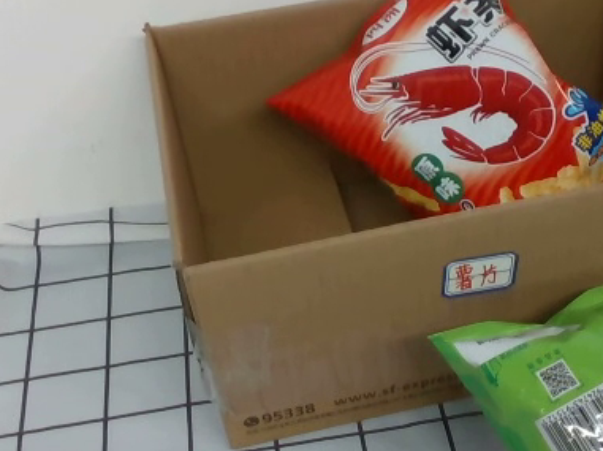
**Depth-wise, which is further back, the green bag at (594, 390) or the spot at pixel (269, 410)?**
The spot at pixel (269, 410).

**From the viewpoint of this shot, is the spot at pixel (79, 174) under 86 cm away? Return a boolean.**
True

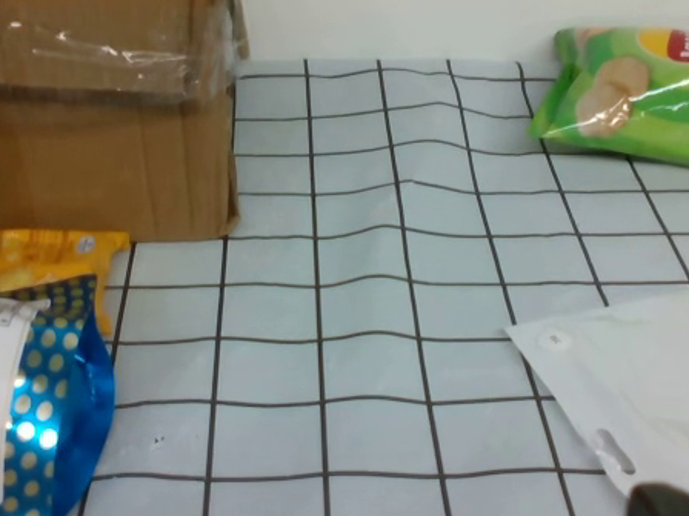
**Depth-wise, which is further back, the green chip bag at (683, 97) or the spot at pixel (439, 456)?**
The green chip bag at (683, 97).

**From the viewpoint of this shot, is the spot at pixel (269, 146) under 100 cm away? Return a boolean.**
True

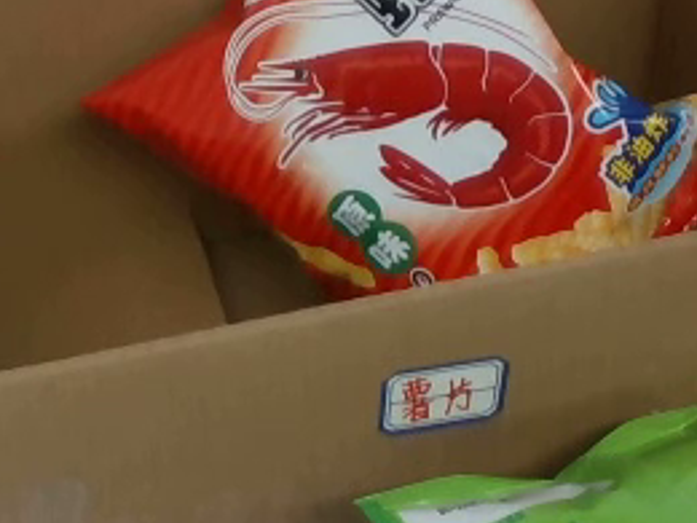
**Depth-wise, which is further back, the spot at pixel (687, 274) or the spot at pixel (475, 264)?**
The spot at pixel (475, 264).

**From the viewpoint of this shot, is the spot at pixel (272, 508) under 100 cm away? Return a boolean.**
True

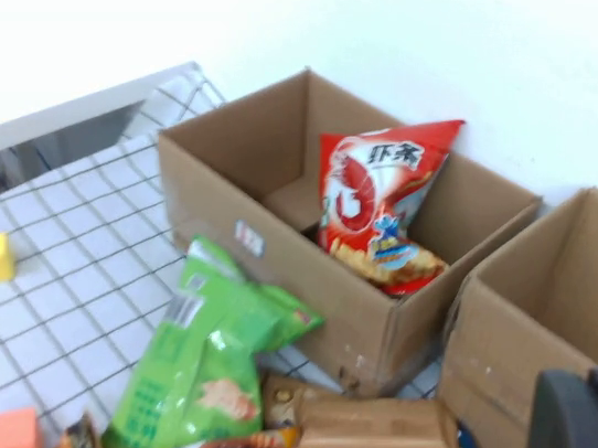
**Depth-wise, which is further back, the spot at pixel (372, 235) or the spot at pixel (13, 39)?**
The spot at pixel (13, 39).

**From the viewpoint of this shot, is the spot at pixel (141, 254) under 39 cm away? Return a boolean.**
False

